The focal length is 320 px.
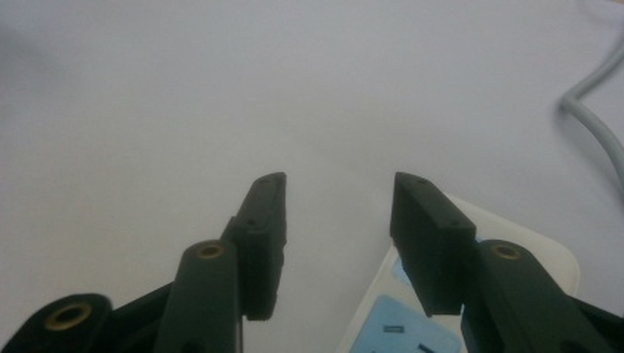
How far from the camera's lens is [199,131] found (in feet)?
0.723

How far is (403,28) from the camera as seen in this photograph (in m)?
0.257

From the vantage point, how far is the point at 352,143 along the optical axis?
0.672 ft

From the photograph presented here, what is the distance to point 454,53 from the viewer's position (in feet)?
0.783

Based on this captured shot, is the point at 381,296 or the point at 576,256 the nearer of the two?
the point at 381,296

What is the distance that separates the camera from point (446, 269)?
0.231 feet

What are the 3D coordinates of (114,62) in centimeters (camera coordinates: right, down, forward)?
(-16.6, -9.6, 26.8)

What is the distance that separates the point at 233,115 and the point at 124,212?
93 mm

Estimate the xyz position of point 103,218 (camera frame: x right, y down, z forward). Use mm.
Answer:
(-126, 26, 192)

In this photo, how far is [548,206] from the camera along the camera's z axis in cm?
17.3

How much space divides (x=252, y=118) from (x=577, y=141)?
205mm

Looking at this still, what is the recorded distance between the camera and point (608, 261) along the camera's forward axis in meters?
0.157

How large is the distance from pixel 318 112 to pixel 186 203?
104mm

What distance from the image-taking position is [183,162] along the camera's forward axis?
20.9 cm

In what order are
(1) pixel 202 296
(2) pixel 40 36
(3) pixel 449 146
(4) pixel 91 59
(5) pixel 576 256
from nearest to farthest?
(1) pixel 202 296, (5) pixel 576 256, (3) pixel 449 146, (4) pixel 91 59, (2) pixel 40 36

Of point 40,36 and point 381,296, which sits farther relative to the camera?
point 40,36

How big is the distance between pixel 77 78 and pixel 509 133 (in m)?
0.327
